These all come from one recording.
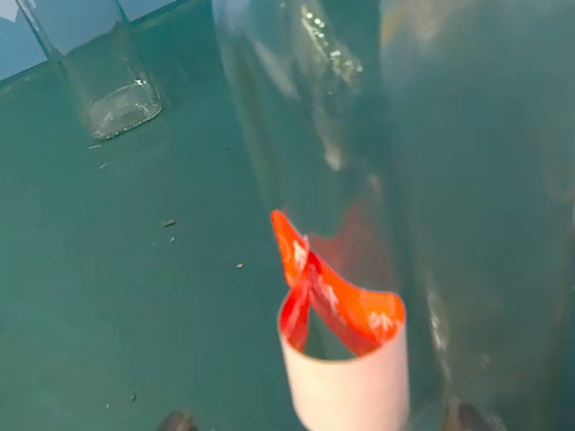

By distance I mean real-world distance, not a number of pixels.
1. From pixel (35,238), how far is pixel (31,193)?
1.6 inches
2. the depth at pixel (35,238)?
14.8 inches
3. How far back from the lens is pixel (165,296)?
13.0 inches
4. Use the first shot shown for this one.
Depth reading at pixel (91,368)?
12.3 inches
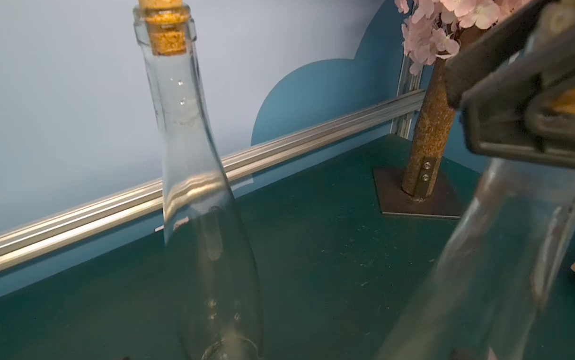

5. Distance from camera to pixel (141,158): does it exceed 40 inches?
no
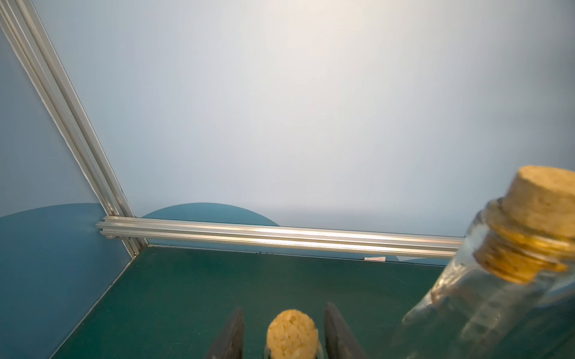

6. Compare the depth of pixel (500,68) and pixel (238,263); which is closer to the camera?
pixel (500,68)
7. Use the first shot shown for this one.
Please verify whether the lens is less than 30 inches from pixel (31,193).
yes
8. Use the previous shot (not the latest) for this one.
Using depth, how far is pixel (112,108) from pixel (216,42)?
6.5 inches
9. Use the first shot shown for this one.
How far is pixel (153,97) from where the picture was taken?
16.7 inches
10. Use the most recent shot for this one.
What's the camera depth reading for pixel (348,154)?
14.2 inches
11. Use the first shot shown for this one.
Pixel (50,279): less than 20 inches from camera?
yes
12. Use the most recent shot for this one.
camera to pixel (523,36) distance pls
10.2 inches
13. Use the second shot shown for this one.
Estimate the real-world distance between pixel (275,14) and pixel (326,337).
17.0 inches
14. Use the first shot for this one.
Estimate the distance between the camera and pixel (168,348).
12.2 inches
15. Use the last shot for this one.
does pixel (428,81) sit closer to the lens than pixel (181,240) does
yes
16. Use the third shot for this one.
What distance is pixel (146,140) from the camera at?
14.9 inches
